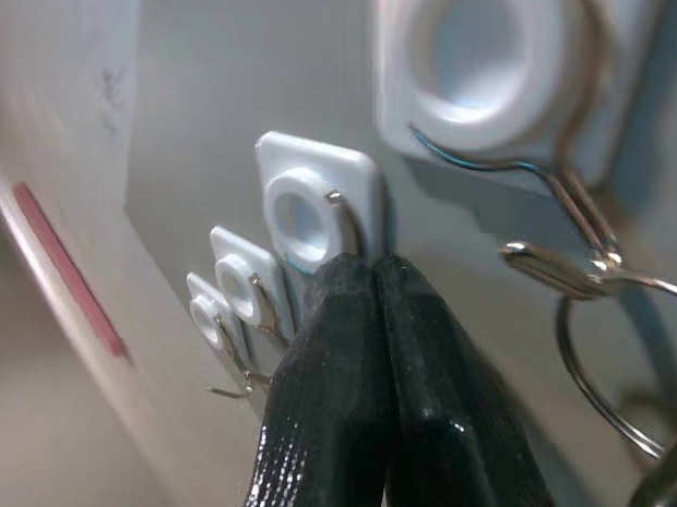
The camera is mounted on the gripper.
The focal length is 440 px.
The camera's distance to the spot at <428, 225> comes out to 3 in.
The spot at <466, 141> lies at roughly 3 in from the camera.
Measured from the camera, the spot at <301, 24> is 4 in away.
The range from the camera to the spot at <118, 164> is 9 in.
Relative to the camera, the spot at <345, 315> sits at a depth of 3 in.
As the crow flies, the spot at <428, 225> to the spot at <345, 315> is 1 in.
